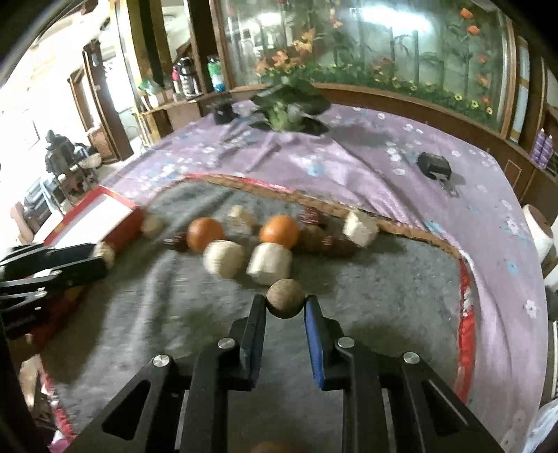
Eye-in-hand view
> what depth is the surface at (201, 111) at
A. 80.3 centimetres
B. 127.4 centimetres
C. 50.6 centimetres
B
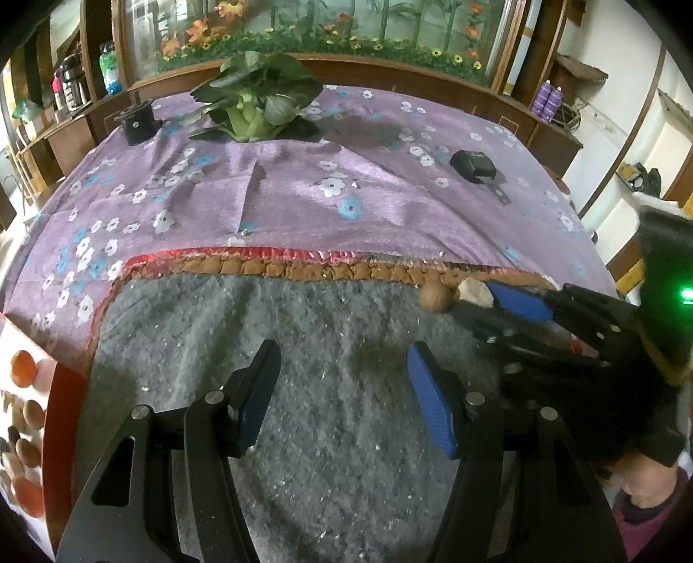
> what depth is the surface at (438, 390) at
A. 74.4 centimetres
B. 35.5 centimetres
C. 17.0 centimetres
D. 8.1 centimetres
D
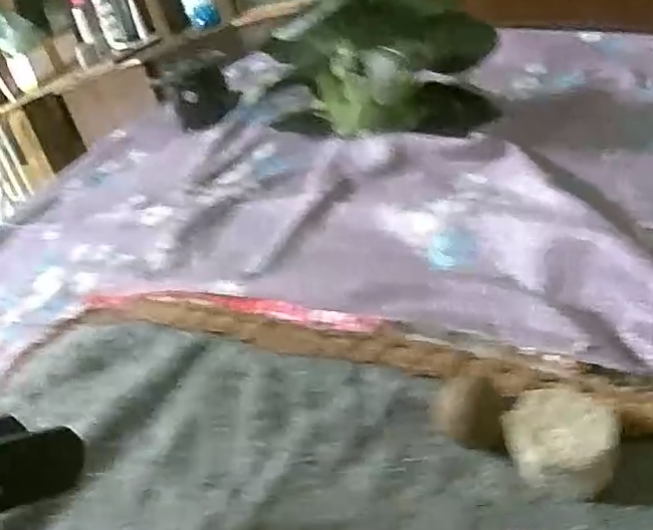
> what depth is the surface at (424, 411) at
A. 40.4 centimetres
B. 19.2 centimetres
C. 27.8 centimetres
B
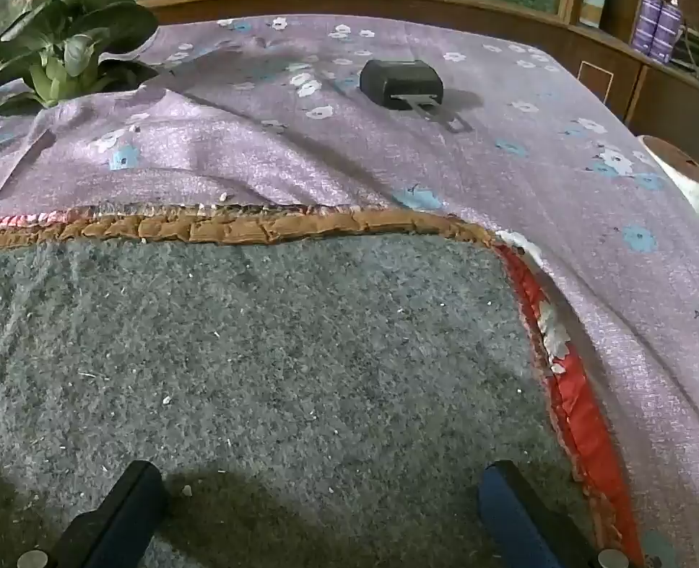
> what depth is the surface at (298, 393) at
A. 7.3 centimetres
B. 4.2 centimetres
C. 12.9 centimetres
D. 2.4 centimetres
C
